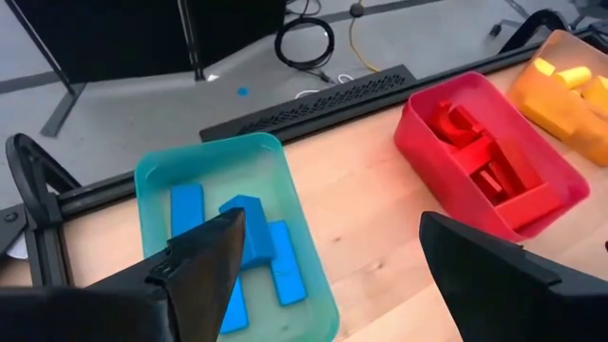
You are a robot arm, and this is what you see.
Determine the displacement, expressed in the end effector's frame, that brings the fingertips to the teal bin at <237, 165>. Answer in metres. left 0.083 metres, then down 0.047 metres, then forward 0.210 metres
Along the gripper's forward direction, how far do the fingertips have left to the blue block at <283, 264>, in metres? about 0.140 metres
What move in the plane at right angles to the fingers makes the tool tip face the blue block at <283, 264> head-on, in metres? left 0.031 metres, then down 0.119 metres
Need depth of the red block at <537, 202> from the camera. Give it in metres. about 0.322 metres
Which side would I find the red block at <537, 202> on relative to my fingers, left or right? right
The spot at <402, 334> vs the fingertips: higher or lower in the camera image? lower
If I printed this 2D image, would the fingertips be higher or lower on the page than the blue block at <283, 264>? higher
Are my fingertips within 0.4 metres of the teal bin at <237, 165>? yep
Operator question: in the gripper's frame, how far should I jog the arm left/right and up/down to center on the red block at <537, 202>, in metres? right 0.233 metres, then down 0.083 metres
